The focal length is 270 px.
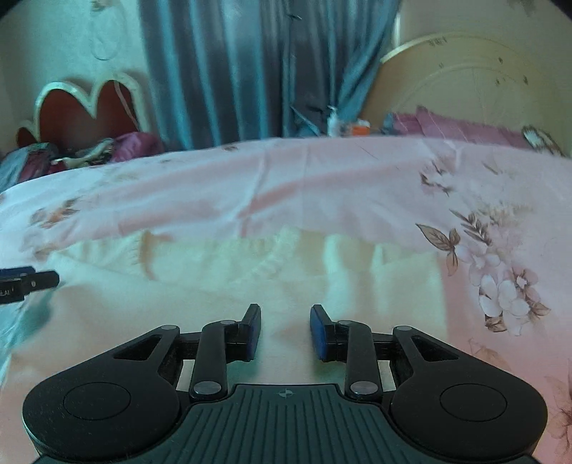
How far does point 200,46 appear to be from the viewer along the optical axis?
1.043 m

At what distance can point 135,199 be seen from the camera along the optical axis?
1.030 feet

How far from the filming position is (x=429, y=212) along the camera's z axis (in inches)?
10.53

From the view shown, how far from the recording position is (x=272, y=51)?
107.3 centimetres

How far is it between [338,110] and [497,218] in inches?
48.78

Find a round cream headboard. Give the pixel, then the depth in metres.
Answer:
(476, 82), 1.064 metres

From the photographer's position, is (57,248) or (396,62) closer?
(57,248)

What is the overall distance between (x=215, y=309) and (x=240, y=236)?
0.084 meters

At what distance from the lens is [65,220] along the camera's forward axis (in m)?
0.292

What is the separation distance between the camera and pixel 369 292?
19.5cm

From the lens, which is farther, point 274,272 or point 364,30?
point 364,30

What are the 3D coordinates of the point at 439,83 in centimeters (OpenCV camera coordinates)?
(88.1, -93.7, 112.7)

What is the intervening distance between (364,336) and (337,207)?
0.208 meters

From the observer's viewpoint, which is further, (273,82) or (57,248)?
(273,82)

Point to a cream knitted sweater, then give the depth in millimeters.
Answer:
(250, 286), 206 millimeters

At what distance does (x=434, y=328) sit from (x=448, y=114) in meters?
1.629

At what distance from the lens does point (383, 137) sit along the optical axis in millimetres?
382

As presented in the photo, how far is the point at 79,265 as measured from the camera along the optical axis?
0.772 ft

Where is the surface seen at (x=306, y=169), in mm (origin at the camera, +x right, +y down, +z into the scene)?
(26, -99, 329)
